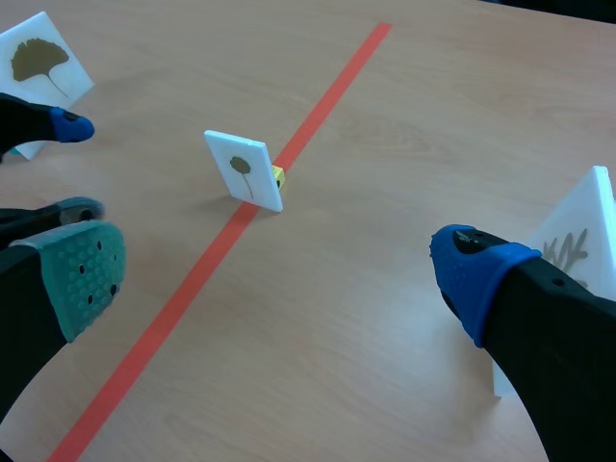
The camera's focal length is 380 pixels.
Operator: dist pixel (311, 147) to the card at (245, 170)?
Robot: Estimated: 10.8 cm.
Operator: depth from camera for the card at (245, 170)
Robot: Roughly 33.0 cm from the viewpoint.
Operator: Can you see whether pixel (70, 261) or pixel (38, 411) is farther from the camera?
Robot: Pixel (38, 411) lies farther out.
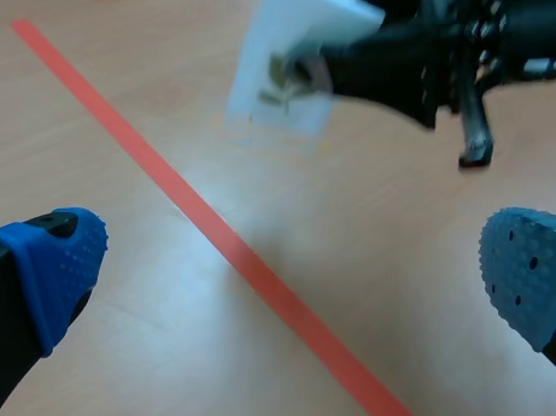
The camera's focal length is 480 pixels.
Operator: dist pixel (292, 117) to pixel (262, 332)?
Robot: Estimated: 13.7 cm.
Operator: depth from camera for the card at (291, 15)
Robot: Roughly 23.9 cm from the viewpoint.
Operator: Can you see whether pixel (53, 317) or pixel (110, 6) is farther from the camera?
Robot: Pixel (110, 6) lies farther out.
